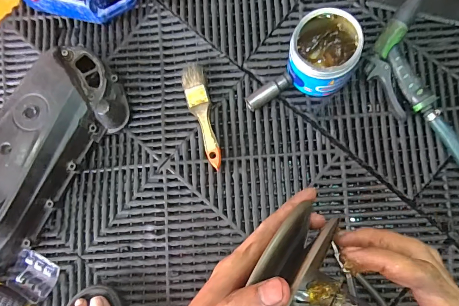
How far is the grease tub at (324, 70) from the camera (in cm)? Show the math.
Edges: (325, 7), (325, 97)
Actual size parallel to the image plane ≈ 13.7 cm
Apparent size = 97 - 7 = 90 px
Focal length ≈ 330 px
Depth = focal length * actual size / apparent size = 330 * 13.7 / 90 = 50.2 cm
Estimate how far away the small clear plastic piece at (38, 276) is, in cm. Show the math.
Edges: (15, 263), (53, 289)
Actual size parallel to the image plane ≈ 7.4 cm
Apparent size = sqrt((53 - 15)^2 + (289 - 263)^2) = 46 px
Depth = focal length * actual size / apparent size = 330 * 7.4 / 46 = 53.1 cm
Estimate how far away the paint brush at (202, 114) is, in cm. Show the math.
Edges: (189, 64), (216, 171)
Actual size parallel to the image plane ≈ 18.0 cm
Apparent size = sqrt((216 - 189)^2 + (171 - 64)^2) = 110 px
Depth = focal length * actual size / apparent size = 330 * 18.0 / 110 = 54.0 cm
